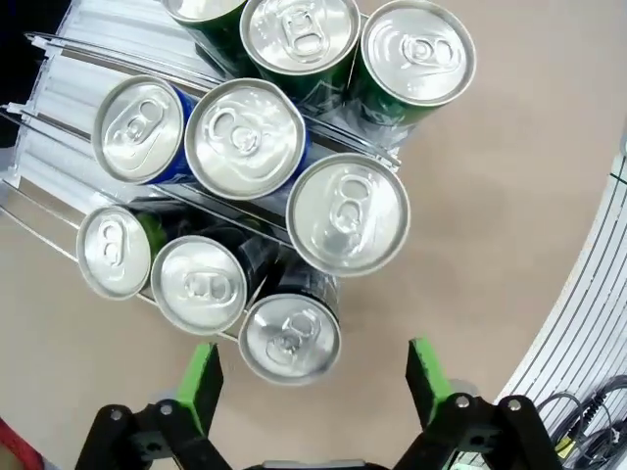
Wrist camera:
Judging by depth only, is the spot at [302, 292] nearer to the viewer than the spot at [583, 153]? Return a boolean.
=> true
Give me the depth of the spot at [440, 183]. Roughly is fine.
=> 11 inches from the camera.
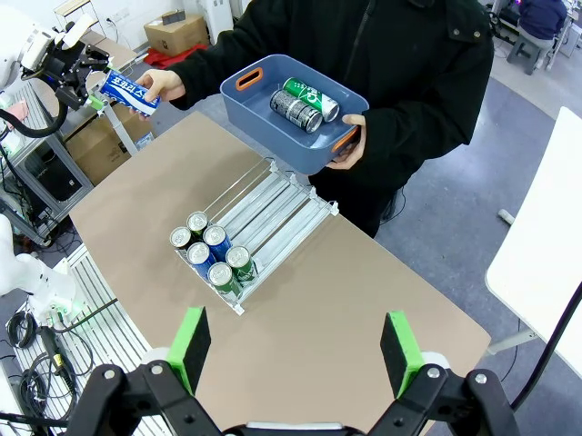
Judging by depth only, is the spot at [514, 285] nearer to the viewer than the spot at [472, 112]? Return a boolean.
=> false
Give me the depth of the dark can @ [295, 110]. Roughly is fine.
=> 26 inches from the camera.
